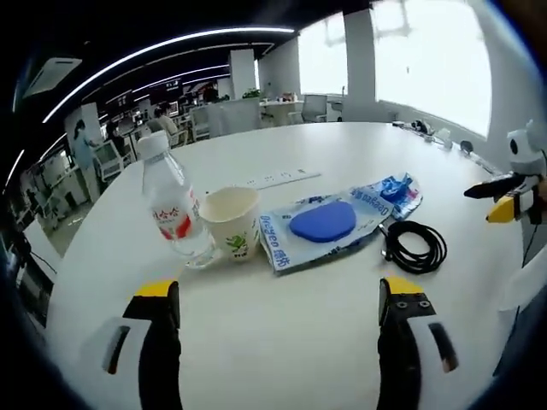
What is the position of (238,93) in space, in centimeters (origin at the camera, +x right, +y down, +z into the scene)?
(-131.0, -350.4, 490.1)

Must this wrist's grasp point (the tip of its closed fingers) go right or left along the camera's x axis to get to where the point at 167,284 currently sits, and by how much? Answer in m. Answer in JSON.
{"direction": "left", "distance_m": 0.067}

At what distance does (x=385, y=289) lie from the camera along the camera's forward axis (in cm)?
8.3

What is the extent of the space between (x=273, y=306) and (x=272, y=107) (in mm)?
3910

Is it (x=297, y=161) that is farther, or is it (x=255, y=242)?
(x=297, y=161)

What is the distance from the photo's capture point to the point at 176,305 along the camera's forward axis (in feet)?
0.264

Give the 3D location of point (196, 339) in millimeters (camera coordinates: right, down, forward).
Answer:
(-88, 145, 135)

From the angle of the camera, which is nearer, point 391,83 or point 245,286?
point 245,286

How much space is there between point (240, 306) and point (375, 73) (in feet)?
9.735

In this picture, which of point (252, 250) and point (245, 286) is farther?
point (252, 250)

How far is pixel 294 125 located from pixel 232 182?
67.4cm

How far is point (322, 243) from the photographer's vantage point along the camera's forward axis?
0.237 meters

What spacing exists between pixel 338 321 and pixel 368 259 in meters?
0.098

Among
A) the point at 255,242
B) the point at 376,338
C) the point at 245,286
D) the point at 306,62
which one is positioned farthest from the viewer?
the point at 306,62

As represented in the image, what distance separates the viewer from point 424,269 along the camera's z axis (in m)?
0.170

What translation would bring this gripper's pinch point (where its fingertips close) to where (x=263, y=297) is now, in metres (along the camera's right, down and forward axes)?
(-0.015, 0.056, 0.058)

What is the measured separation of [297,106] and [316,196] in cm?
335.4

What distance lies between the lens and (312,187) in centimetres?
37.2

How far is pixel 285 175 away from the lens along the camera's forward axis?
0.425 meters

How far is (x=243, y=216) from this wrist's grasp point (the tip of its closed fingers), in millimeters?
79

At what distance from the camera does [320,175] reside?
415 mm

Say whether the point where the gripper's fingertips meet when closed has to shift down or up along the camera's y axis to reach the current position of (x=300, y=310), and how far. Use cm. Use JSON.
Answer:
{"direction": "down", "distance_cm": 6.4}

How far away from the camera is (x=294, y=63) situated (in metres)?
3.650

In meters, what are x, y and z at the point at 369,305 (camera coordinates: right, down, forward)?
(0.101, 0.114, 0.159)

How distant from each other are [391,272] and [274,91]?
617.4 cm

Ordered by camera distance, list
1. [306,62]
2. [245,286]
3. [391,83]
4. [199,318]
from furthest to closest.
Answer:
[306,62] → [391,83] → [245,286] → [199,318]

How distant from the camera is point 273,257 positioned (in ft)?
0.706
